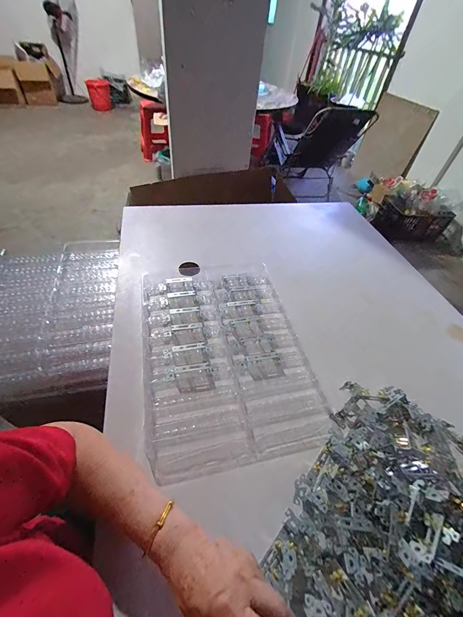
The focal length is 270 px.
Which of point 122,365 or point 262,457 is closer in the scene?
point 262,457

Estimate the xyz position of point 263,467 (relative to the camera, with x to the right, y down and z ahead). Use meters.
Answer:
(0.053, 0.262, 0.445)

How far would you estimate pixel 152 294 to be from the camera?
689mm

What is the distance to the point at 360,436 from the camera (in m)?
0.477

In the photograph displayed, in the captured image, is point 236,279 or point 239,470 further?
point 236,279

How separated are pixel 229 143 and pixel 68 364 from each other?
1.877 metres

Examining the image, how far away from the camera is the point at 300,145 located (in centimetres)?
227.4

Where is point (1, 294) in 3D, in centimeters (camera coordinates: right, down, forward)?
(-63.4, -3.8, 74.4)

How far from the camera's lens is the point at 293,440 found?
481mm

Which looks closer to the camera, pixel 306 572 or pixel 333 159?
pixel 306 572

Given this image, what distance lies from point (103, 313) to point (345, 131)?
7.673 feet

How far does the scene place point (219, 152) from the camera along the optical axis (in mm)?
1958

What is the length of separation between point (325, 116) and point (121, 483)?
247.4 cm

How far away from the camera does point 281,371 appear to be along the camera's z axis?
0.567 meters

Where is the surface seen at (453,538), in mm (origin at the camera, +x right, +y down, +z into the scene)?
(292, 303, 356)

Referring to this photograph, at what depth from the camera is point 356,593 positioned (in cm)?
34.4

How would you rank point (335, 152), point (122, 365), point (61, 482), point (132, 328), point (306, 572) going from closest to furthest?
point (61, 482), point (306, 572), point (122, 365), point (132, 328), point (335, 152)

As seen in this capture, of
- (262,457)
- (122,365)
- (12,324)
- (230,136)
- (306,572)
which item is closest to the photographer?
(306,572)

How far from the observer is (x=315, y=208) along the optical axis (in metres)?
1.071

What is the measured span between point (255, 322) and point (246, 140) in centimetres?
182.1

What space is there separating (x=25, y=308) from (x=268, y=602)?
79.9 cm

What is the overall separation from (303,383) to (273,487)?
0.663 ft

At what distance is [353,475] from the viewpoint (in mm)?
433
